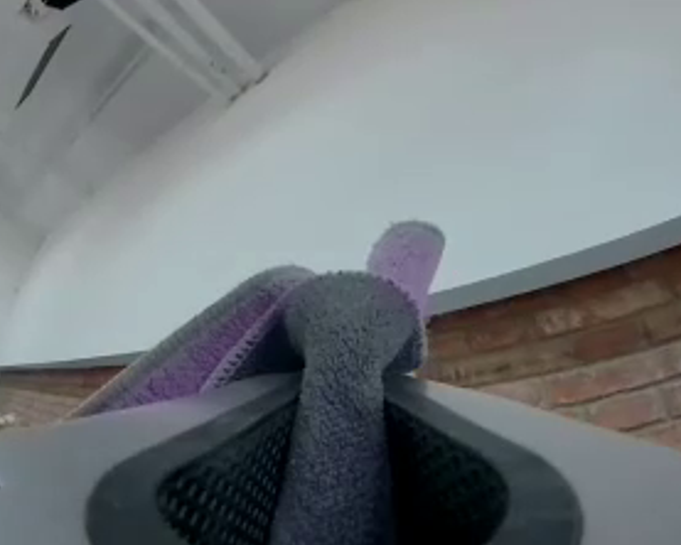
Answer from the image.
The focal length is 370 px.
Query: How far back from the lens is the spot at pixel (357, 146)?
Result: 962mm
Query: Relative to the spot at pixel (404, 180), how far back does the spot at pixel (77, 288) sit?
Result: 1207mm
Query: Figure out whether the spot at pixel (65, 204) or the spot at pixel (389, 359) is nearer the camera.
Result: the spot at pixel (389, 359)
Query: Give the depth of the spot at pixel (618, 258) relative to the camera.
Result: 523mm
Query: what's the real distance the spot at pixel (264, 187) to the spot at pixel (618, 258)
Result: 984mm
